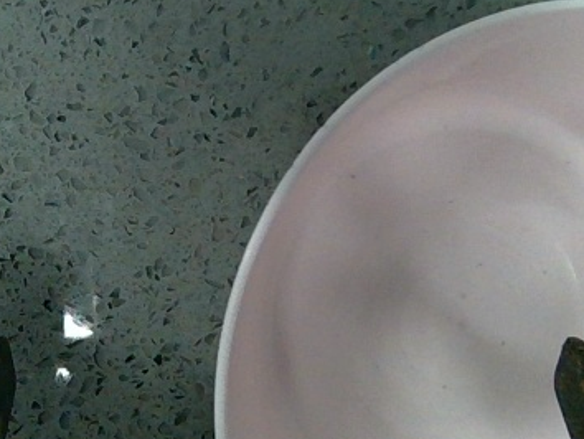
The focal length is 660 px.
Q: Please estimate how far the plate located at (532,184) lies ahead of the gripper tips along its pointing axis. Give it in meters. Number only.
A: 0.049
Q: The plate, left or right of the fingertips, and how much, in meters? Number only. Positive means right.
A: 0.059
